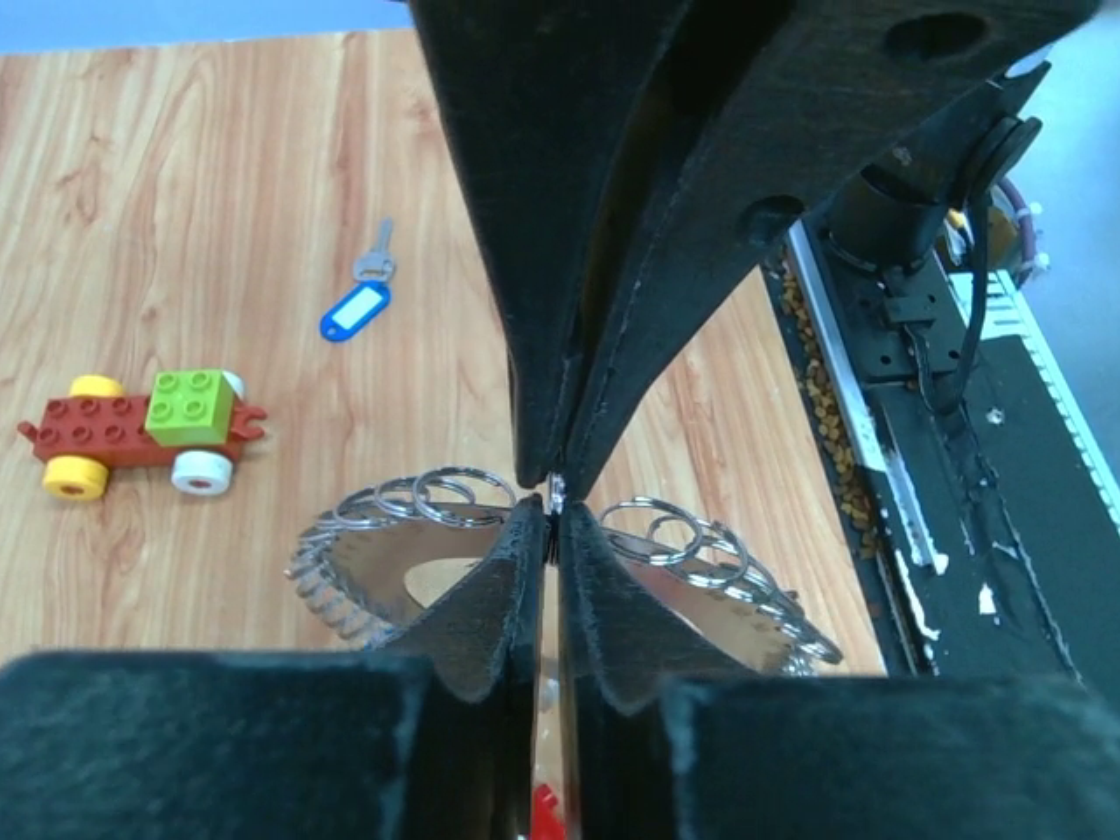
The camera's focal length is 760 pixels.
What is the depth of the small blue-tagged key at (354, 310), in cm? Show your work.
Real size ≈ 4.7 cm
Edges: (326, 337), (384, 284)
Size in the image = √((384 - 326)² + (337 - 284)²) = 79 px
Depth = focal length × real size / size in the image = 760 × 4.7 / 79 = 45.2 cm
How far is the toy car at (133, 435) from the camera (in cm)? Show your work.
Real size ≈ 11.0 cm
Edges: (31, 439), (261, 430)
Size in the image = √((261 - 31)² + (439 - 430)²) = 230 px
Depth = focal length × real size / size in the image = 760 × 11.0 / 230 = 36.3 cm
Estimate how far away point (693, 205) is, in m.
0.09
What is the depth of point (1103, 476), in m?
0.40
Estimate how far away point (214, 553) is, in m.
0.38
